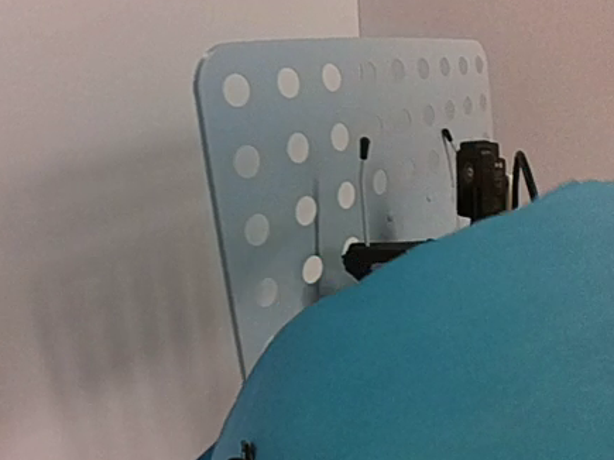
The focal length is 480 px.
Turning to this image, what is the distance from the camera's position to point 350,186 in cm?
35.3

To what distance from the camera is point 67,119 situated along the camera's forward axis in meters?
0.462

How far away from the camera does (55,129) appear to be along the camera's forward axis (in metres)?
0.454

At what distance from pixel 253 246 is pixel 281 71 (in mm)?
111

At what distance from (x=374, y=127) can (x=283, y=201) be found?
0.111m

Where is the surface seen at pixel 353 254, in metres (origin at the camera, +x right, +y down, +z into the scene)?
(0.031, 0.016, 0.317)

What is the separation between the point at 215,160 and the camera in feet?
0.863

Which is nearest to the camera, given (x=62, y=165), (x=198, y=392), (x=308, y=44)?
(x=308, y=44)

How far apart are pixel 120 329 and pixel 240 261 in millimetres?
365

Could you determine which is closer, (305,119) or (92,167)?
(305,119)

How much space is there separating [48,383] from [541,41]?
85.3 cm

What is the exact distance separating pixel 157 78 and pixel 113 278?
9.92 inches

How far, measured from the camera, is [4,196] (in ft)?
1.385

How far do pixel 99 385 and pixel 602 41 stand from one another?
34.41 inches

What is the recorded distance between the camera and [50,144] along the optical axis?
1.485 feet

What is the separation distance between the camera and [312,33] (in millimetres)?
753

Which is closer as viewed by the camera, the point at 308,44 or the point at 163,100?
the point at 308,44

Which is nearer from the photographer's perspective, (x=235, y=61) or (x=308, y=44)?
(x=235, y=61)

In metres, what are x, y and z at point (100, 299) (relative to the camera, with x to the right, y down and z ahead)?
(-0.249, 0.086, 0.543)

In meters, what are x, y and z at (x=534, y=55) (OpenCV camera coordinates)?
(0.370, -0.275, 0.682)

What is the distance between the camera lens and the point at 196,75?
0.813ft

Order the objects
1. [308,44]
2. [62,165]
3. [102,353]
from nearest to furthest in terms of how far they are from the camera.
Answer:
1. [308,44]
2. [62,165]
3. [102,353]

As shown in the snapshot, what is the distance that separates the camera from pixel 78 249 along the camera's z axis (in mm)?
505
